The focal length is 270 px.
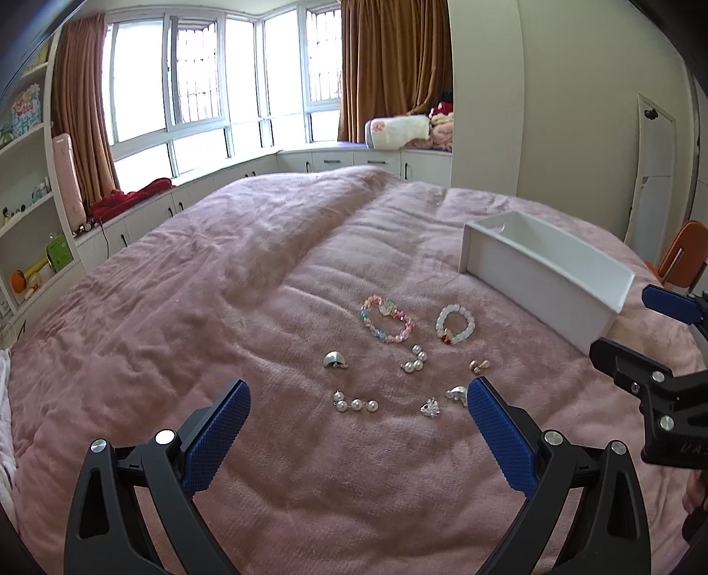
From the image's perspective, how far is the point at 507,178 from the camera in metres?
1.186

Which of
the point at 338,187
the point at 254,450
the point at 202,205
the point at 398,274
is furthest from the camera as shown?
the point at 202,205

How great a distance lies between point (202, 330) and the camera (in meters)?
0.325

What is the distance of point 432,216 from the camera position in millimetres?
668

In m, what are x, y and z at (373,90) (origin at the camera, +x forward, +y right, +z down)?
(1.751, 0.142, -1.799)

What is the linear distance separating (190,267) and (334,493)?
1.778 ft

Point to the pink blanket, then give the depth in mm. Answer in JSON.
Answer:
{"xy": [221, 309], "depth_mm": 356}

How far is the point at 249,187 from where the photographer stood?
1012 millimetres

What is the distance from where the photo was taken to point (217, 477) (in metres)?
0.201

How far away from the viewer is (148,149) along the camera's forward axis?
1.379 metres

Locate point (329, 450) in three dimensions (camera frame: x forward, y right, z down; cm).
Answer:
(23.3, -2.6, 13.9)

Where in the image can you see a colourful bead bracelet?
(386, 319)

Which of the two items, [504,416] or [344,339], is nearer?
[504,416]

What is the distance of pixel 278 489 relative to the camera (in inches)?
7.91

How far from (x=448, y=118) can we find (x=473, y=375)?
5.884ft

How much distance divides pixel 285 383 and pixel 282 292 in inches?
6.64

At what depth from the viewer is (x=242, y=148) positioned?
7.665ft

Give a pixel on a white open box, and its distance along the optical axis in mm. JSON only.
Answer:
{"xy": [544, 283], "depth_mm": 324}

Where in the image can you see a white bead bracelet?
(454, 325)

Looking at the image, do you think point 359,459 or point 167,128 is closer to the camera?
point 359,459

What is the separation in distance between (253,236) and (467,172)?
1.253 meters
